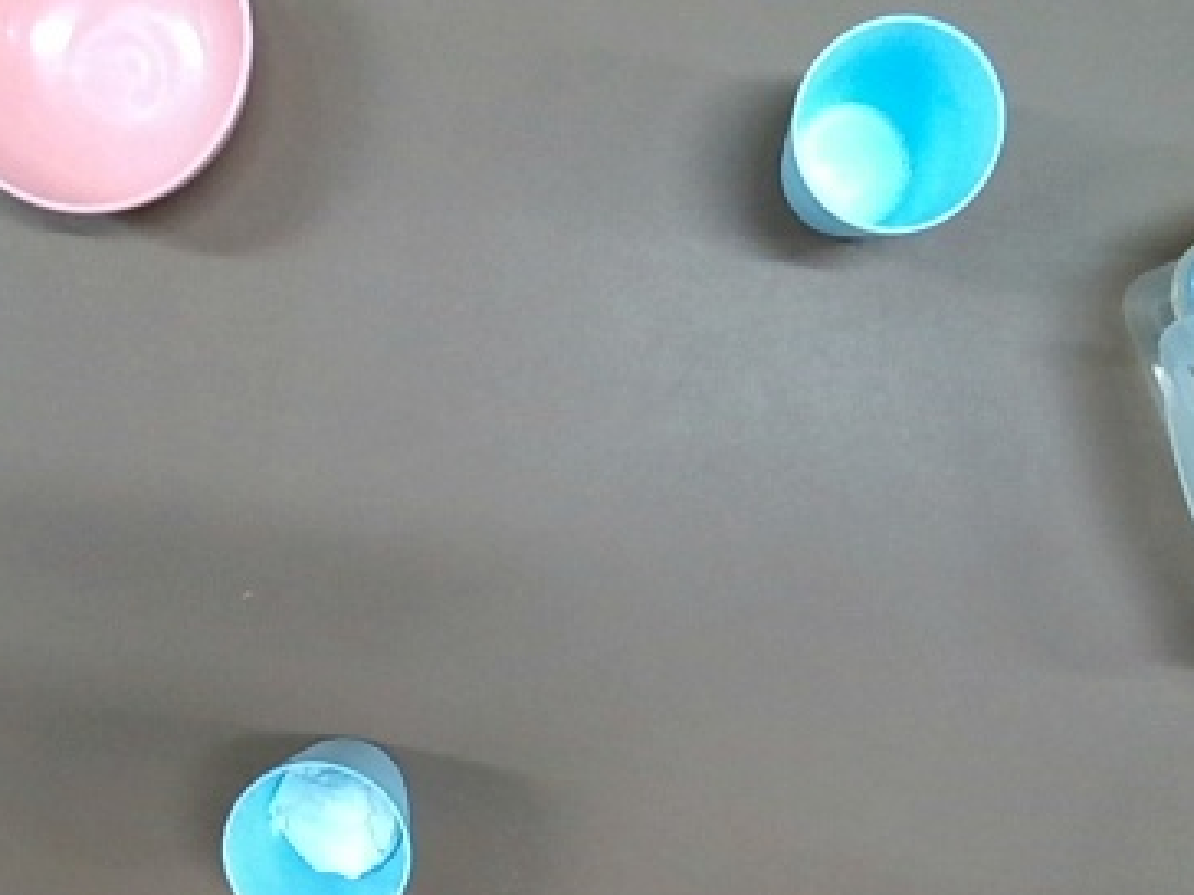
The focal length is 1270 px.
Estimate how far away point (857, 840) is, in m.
0.58
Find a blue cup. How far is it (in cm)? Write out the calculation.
Location: (900, 106)
Opposite edges: (893, 18), (893, 234)
Apparent size = 234 − 18 = 216 px
True size ≈ 8.2 cm
Depth = focal length × true size ÷ apparent size = 1270 × 8.2 ÷ 216 = 48.2 cm
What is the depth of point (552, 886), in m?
0.59
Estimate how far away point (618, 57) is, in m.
0.53
